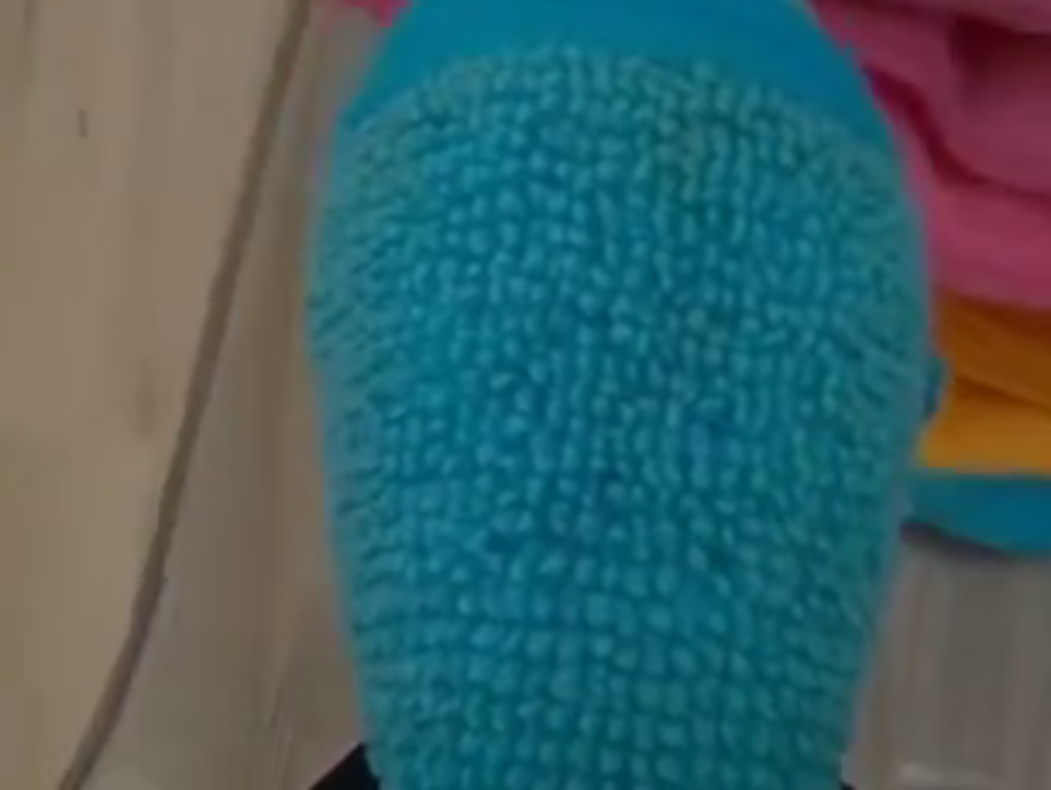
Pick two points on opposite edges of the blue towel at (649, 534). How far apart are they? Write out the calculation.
True size: about 3.7 cm
Edge pixels: (334, 534), (894, 534)
Apparent size = 894 - 334 = 560 px
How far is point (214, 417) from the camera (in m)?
0.20
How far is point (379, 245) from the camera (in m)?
0.07
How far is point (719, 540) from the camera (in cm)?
6.6
